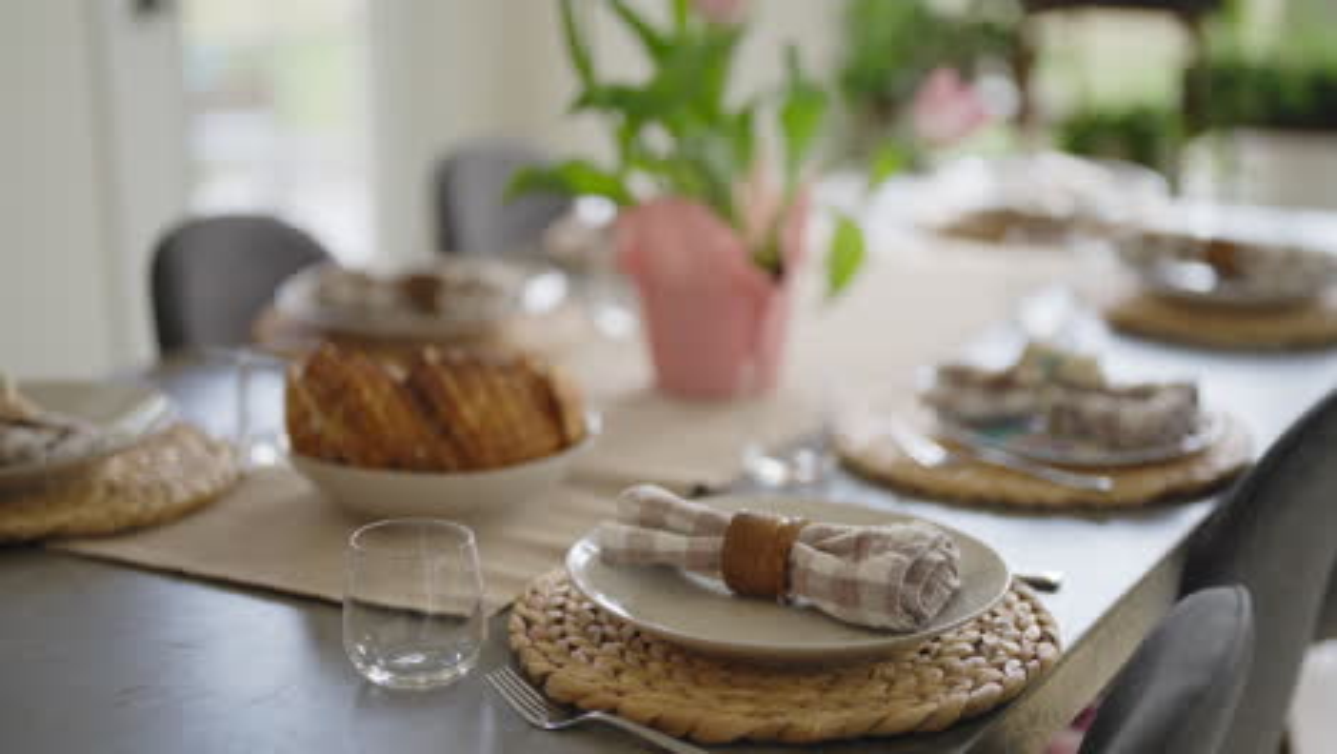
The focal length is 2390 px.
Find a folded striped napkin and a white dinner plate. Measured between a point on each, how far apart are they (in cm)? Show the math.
Folded striped napkin: at (815, 558), depth ≈ 158.6 cm
White dinner plate: at (772, 621), depth ≈ 158.4 cm
Difference in the image plane ≈ 5.0 cm
Depth difference = 158.6 - 158.4 = 0.2 cm
Total distance = √(difference in the image plane² + depth difference²) = √(5.0² + 0.2²) = 5.0 cm
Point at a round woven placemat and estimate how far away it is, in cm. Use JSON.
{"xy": [778, 698], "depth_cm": 151.8}
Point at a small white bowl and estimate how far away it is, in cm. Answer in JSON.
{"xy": [438, 486], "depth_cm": 179.0}
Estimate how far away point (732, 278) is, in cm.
219.2
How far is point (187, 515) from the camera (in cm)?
183.6
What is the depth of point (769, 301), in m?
2.215
